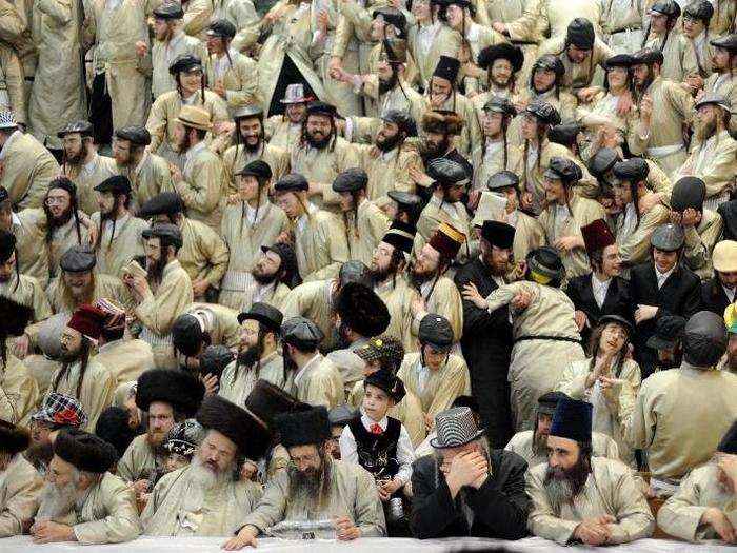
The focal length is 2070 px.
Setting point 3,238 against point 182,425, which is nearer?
point 182,425

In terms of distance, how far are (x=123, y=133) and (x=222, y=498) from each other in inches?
198

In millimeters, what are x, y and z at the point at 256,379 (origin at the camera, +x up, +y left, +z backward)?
(-554, 602, -11102)

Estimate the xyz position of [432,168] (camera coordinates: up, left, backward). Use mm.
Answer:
(671, -394, -12789)

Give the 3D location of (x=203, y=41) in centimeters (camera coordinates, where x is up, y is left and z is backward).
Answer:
(176, 124, -1553)

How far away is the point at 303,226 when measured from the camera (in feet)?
42.9

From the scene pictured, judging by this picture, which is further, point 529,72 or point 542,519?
point 529,72

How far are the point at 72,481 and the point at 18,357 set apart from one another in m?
3.15

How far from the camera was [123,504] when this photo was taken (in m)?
9.04

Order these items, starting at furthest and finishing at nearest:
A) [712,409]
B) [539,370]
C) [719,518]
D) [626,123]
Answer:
[626,123] → [539,370] → [712,409] → [719,518]

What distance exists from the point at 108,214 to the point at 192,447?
3.62 metres

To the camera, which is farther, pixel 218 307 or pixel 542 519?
pixel 218 307

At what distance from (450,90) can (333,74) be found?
114 centimetres

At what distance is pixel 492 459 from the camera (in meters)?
8.74

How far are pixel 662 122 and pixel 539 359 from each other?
2.83 metres

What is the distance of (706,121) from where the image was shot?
1314 cm

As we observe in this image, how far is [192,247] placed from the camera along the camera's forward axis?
43.3 ft

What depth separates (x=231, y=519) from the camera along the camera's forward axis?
9273 millimetres

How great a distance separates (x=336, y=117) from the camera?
1434 cm

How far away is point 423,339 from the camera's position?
11.2 m

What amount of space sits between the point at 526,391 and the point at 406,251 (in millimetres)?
1135

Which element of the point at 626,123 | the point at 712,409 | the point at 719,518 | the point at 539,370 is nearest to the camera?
the point at 719,518

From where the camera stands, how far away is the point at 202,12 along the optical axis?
15.7 metres
